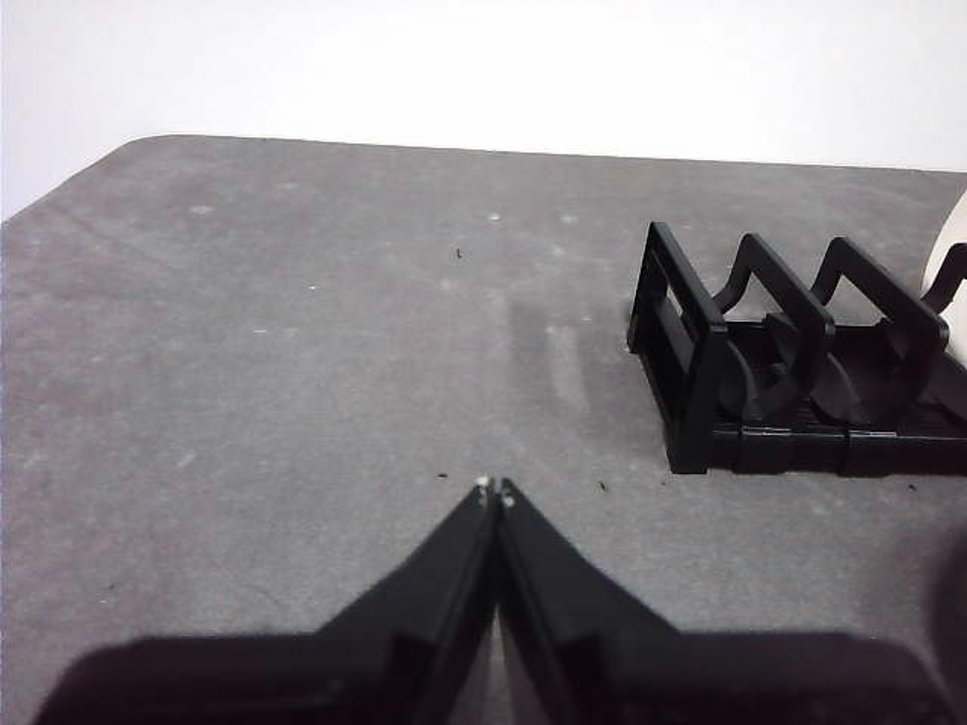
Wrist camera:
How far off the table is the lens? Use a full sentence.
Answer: The lens's height over the table is 210mm.
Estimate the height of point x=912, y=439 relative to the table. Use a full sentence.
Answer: Point x=912, y=439 is 19mm above the table.
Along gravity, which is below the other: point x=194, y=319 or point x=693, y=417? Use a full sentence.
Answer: The one that's lower is point x=194, y=319.
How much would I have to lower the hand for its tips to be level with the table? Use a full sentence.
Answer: To bring its tips level with the table, the hand must descend 116mm.
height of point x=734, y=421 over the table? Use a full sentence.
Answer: Point x=734, y=421 is 20mm above the table.
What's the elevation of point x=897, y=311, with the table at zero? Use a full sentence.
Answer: Relative to the table, the height of point x=897, y=311 is 68mm.
